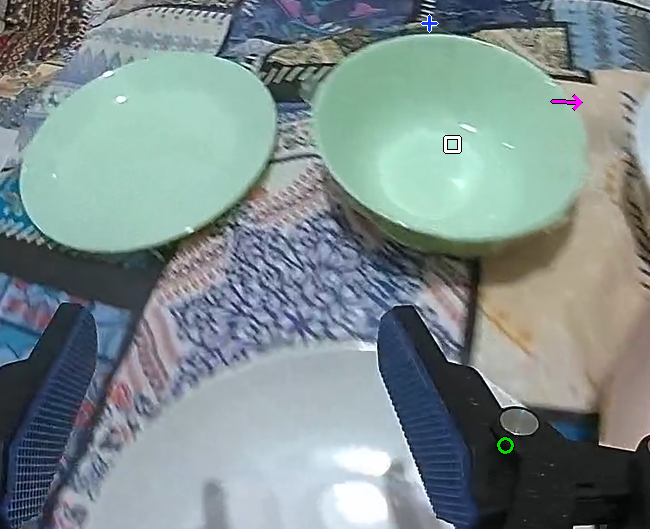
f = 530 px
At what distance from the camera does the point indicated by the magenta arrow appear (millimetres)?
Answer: 310 mm.
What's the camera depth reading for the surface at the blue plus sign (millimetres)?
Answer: 505 mm.
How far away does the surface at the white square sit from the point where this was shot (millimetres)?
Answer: 313 mm.
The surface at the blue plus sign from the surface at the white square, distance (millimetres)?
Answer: 260 mm.
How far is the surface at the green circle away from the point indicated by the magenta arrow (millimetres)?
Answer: 300 mm.
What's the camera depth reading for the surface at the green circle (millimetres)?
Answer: 79 mm.
